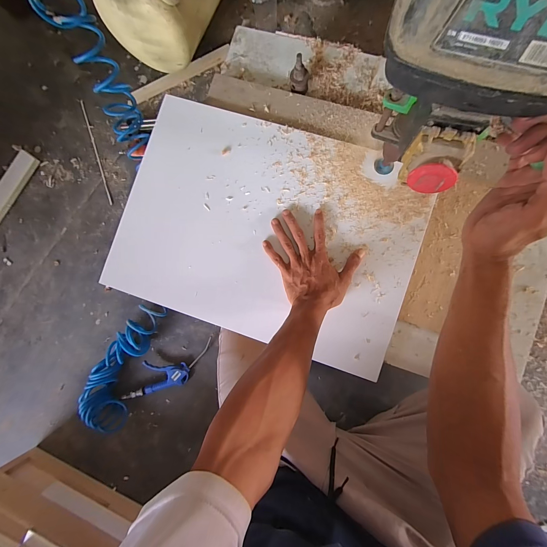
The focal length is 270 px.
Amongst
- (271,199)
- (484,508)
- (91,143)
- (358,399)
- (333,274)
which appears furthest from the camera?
(91,143)

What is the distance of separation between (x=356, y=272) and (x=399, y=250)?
0.086 m

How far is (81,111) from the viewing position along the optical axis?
2.654ft

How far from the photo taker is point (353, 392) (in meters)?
0.713

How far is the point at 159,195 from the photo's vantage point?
522 millimetres

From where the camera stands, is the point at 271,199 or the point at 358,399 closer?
the point at 271,199

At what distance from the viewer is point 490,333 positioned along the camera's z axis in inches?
11.47

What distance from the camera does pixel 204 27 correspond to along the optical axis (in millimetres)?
689

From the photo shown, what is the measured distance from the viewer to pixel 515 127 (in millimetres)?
260

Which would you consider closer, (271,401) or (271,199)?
(271,401)

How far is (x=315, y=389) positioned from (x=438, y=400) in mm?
438

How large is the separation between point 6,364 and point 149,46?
959mm

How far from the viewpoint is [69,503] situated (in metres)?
0.703

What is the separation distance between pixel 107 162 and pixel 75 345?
544 mm

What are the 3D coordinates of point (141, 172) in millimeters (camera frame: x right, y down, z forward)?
(-258, -197, 531)

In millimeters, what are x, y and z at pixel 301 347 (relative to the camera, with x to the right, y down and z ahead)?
(38, 101, 371)

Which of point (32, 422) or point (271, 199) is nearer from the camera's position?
point (271, 199)

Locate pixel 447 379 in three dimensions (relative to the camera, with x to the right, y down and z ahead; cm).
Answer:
(19.9, 12.1, 31.1)

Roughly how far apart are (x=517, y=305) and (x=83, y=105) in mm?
1189

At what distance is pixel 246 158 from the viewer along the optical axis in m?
0.515

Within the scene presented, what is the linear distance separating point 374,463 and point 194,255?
0.462 metres

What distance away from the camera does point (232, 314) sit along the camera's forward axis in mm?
510

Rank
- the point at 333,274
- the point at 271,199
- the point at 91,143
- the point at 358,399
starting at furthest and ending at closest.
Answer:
the point at 91,143 > the point at 358,399 > the point at 271,199 > the point at 333,274
